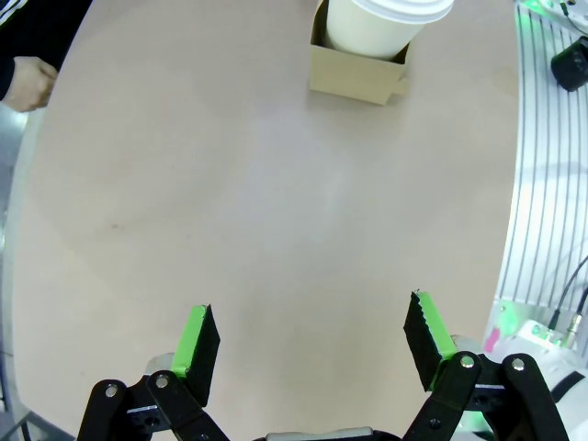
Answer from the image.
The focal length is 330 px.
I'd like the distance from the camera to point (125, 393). 9 centimeters
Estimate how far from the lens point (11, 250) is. 119 centimeters
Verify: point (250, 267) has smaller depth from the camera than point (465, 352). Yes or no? No
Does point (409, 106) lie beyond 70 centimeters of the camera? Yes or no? No
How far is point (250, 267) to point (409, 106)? 24 centimeters
